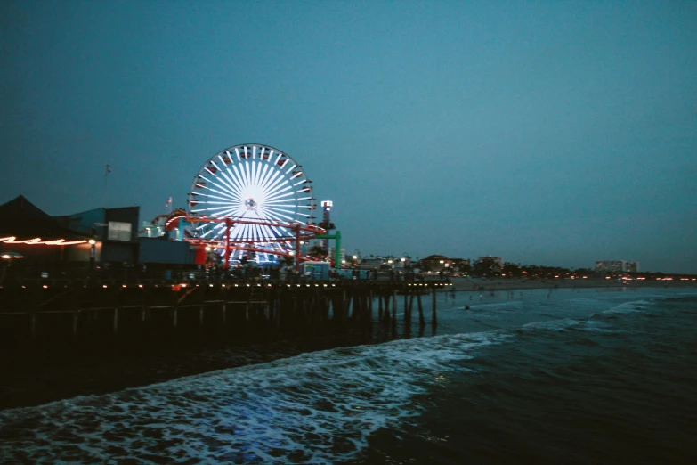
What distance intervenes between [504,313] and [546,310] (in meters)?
7.47

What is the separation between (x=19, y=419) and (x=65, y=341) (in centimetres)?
1229

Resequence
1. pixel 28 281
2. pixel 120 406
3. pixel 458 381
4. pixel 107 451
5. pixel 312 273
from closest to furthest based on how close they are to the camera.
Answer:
pixel 107 451 → pixel 120 406 → pixel 458 381 → pixel 28 281 → pixel 312 273

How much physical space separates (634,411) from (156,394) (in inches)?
568

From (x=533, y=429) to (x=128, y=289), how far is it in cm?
2093

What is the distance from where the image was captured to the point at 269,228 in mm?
45062

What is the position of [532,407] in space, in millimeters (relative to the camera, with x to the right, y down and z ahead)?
(5604, 5320, 12734)

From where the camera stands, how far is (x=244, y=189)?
44.1 metres

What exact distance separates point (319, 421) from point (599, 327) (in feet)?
97.4

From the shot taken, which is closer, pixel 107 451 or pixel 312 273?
pixel 107 451

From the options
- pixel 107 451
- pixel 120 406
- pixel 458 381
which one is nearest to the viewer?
pixel 107 451

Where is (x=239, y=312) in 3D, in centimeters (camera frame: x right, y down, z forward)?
(-806, 586, 3081)

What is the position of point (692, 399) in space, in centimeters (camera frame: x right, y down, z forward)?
(1145, 555, 1391)

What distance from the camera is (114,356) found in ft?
59.2

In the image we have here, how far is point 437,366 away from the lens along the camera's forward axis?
18.1 m

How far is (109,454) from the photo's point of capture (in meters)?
8.66

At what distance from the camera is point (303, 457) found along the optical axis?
9.05 m

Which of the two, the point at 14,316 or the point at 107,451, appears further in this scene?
the point at 14,316

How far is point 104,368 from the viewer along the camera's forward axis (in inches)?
626

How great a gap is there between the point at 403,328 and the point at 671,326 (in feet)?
72.2

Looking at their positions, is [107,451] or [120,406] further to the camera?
[120,406]

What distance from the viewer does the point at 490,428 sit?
432 inches

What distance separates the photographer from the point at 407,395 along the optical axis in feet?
44.9
